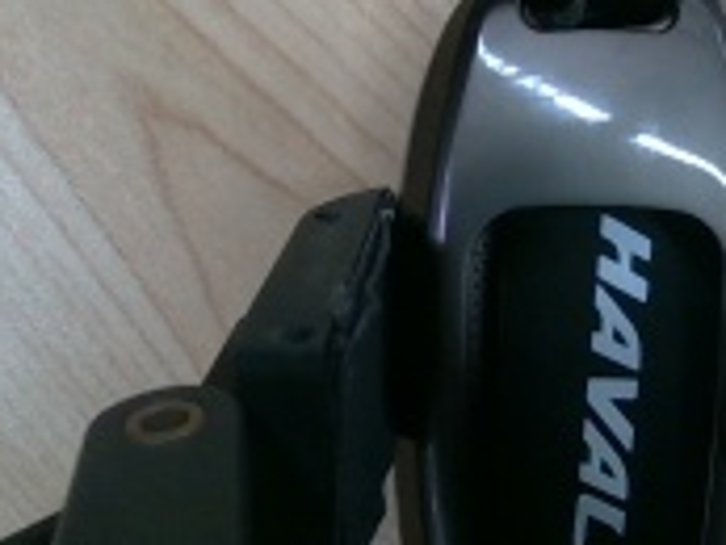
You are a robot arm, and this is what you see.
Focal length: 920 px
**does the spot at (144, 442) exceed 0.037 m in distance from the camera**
yes

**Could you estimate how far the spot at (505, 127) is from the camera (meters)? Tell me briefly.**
The spot at (505, 127) is at a depth of 0.075 m.

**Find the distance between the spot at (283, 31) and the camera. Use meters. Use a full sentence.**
Relative to the camera, the spot at (283, 31) sits at a depth of 0.109 m.

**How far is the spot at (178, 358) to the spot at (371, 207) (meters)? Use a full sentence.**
The distance of the spot at (178, 358) from the spot at (371, 207) is about 0.041 m.

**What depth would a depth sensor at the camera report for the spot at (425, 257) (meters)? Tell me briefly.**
The depth at the spot at (425, 257) is 0.079 m.

